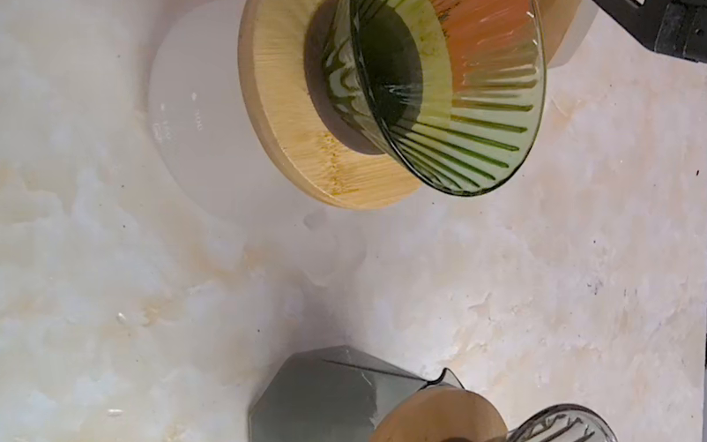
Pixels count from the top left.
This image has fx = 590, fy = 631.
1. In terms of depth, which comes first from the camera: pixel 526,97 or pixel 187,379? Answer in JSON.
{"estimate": "pixel 526,97"}
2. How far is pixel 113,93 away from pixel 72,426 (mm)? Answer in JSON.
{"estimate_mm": 138}
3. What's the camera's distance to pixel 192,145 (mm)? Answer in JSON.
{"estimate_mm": 302}
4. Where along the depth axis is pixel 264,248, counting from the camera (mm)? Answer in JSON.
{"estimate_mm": 323}
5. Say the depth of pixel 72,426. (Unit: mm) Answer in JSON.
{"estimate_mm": 266}
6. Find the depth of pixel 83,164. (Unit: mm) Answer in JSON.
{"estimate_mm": 273}
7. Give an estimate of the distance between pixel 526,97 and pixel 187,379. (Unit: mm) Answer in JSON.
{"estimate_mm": 202}
